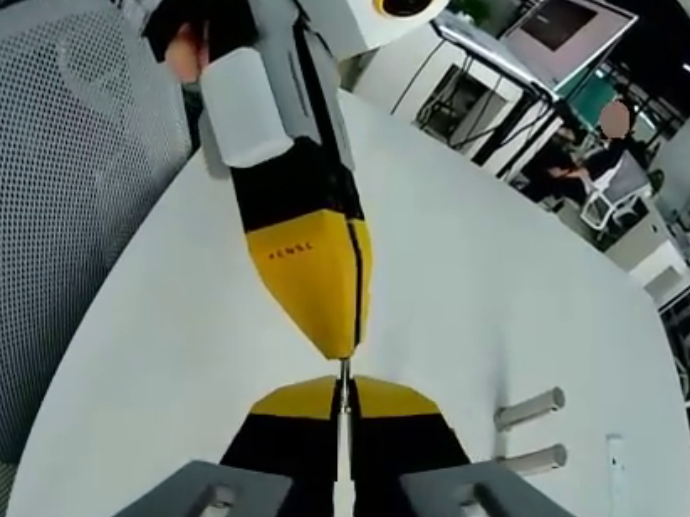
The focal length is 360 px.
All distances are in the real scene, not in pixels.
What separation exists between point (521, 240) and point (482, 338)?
0.228m

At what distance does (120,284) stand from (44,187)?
0.082 m

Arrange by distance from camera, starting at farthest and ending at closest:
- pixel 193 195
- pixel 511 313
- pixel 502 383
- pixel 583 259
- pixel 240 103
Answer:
pixel 583 259 > pixel 511 313 > pixel 502 383 > pixel 193 195 > pixel 240 103

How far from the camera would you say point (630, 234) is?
2496 mm

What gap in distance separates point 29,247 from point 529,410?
1.255 ft

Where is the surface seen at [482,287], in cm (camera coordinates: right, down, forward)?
(15.3, 3.5, 37.5)

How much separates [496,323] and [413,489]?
1.094 ft

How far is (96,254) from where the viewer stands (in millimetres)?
217

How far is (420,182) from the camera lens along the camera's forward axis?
0.441 metres

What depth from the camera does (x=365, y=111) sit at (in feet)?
1.602

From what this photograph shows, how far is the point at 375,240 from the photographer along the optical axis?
1.106 ft

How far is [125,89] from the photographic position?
0.652ft

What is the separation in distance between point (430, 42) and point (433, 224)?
66.99 inches

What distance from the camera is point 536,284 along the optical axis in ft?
1.435

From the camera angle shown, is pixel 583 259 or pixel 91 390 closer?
pixel 91 390

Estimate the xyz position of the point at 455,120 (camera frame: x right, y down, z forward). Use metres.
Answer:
(0.831, -0.999, 2.381)

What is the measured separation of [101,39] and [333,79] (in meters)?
0.168

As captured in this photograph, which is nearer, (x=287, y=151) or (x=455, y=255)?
(x=287, y=151)

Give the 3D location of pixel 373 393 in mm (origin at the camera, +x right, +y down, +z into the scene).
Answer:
(9, 41, 101)

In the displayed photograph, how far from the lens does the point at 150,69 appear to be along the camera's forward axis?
21.5 centimetres

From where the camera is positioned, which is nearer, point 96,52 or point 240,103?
point 240,103

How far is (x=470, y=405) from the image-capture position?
27.5 centimetres

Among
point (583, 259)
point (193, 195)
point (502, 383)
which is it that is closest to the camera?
point (193, 195)
